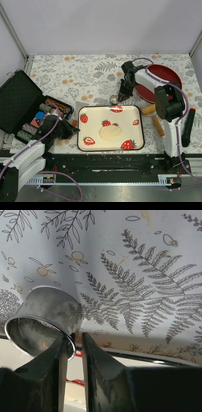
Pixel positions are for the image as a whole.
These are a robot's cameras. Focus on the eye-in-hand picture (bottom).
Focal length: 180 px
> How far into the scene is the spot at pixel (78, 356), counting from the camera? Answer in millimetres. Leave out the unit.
208
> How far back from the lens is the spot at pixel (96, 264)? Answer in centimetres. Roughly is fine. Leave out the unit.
12
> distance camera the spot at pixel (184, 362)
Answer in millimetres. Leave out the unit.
156
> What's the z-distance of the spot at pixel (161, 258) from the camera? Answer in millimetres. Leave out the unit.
108
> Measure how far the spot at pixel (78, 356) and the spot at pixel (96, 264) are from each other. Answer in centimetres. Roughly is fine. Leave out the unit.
12
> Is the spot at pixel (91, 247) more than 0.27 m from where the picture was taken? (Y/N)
N
